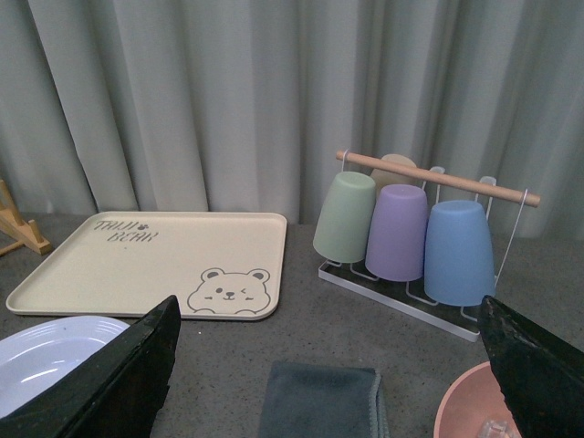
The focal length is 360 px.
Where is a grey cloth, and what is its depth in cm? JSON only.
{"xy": [313, 401], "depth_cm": 36.3}
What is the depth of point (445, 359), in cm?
41.6
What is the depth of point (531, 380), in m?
0.080
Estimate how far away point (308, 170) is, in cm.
67.2
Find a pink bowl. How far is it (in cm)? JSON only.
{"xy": [461, 420], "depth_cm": 29.2}
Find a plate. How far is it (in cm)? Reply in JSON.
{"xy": [39, 355], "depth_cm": 40.4}
